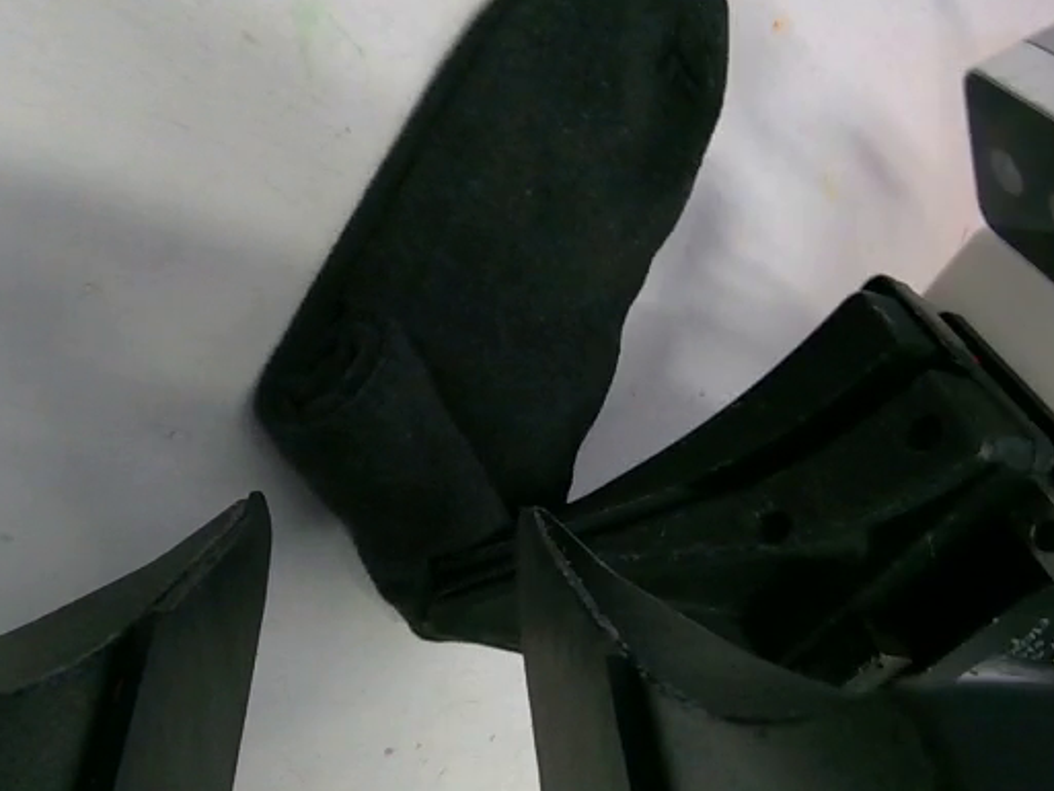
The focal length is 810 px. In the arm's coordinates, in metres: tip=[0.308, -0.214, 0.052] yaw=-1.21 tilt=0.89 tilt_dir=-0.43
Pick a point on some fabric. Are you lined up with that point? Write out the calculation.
Fabric: pixel (434, 385)
Spot straight below the gripper: (295, 472)
Error right in the picture ≈ 0.037 m
Error up in the picture ≈ 0.014 m
Picture right, in the arm's axes = (cos(yaw), sin(yaw)) = (cos(-1.21), sin(-1.21)) = (0.353, -0.936)
Picture up, in the arm's axes = (-sin(yaw), cos(yaw)) = (0.936, 0.353)
Move = error right × picture right + error up × picture up = 0.037 × (0.353, -0.936) + 0.014 × (0.936, 0.353) = (0.026, -0.030) m
New position = tip + move = (0.308, -0.214) + (0.026, -0.030) = (0.334, -0.244) m
Distance to move = √(0.026² + (-0.030)²) = 0.040 m
Lined up (within 0.02 m)? 0.040 ≥ 0.02, so no
